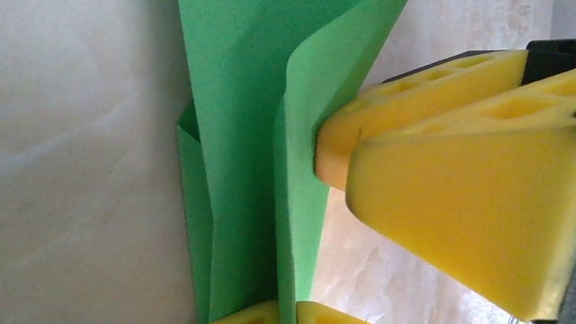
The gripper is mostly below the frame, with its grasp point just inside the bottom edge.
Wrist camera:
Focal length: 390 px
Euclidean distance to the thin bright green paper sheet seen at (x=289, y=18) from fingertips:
2.7 inches
